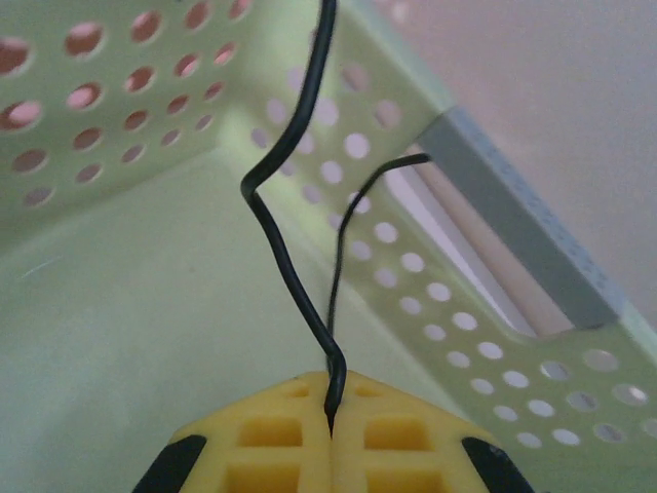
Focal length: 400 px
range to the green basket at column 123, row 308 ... 126 mm
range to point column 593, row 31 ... 173 mm
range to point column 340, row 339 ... 160 mm
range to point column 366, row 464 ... 58 mm
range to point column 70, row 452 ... 106 mm
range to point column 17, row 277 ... 115 mm
